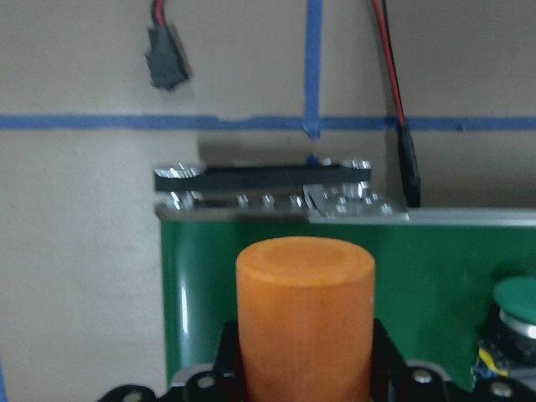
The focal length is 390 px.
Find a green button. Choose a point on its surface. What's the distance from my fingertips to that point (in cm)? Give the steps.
Where the fingertips would meet: at (300, 341), depth ≈ 16.0 cm
Green button: at (514, 293), depth ≈ 20.9 cm
Ahead = object depth − fingertip depth = 20.9 − 16.0 = 4.9 cm
Right of the fingertips ≈ 11.9 cm
Down from the fingertips ≈ -0.8 cm
Straight-line distance = √(ahead² + right² + down²) = √(4.9² + 11.9² + (-0.8)²) = 12.9 cm
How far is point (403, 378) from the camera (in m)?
0.108
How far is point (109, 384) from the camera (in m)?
0.313
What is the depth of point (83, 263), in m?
0.285
